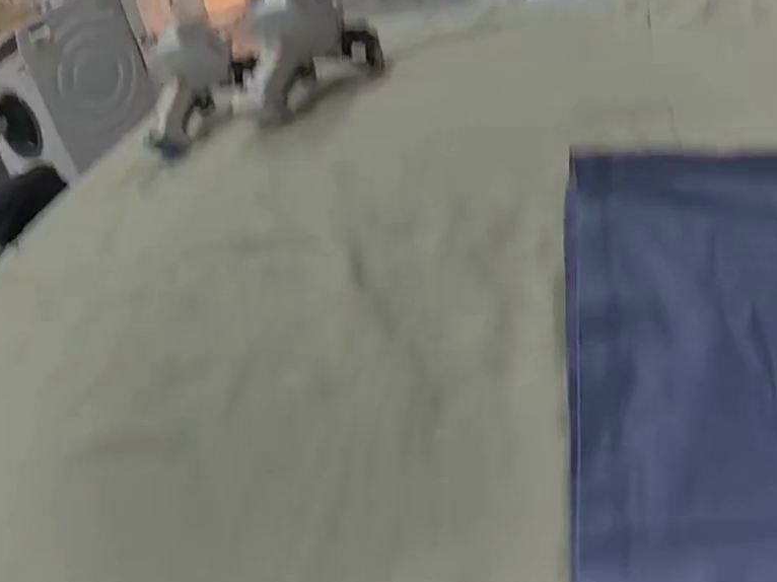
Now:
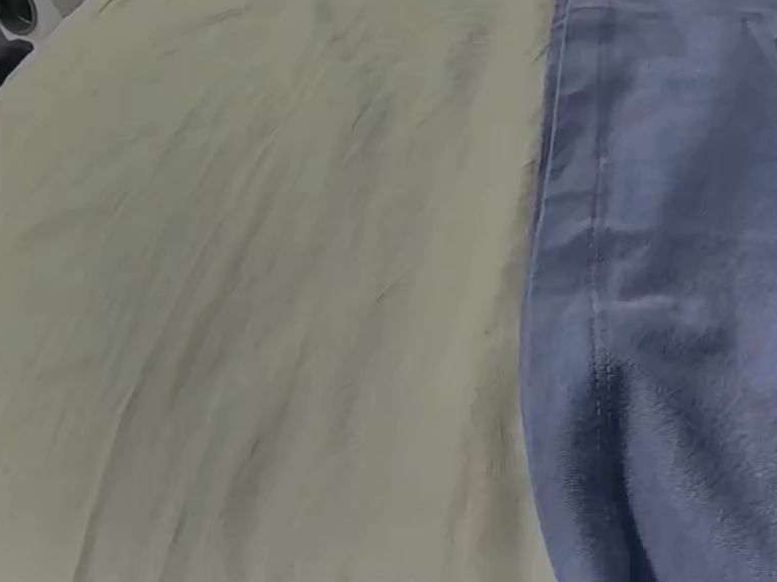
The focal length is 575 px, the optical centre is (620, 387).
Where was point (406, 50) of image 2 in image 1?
[444, 330]
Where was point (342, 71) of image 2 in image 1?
[390, 345]
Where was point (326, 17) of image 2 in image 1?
[363, 274]
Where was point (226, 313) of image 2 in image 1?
[329, 576]
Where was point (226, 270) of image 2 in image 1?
[320, 536]
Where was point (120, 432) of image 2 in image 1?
out of view
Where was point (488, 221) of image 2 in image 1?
[538, 515]
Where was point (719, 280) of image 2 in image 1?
[710, 561]
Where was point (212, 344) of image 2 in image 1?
out of view
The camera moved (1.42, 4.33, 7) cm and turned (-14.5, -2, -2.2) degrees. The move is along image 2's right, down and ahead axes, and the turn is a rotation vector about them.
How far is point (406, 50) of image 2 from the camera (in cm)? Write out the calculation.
In image 1: (444, 330)
Lens distortion: too large to triangulate
Depth by eye: about 22.3 cm
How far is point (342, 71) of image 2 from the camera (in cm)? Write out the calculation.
In image 1: (390, 345)
Lens distortion: too large to triangulate
Depth by eye: about 22.1 cm
